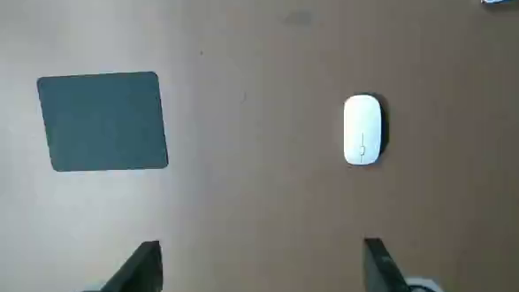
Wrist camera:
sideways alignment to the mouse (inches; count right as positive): 5
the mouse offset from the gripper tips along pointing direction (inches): 15
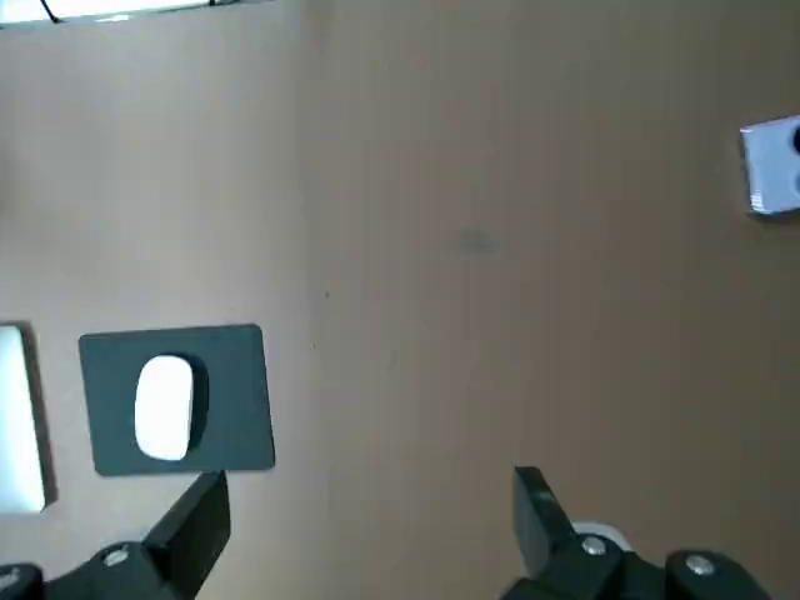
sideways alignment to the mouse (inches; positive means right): -10
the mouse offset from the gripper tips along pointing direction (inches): 14
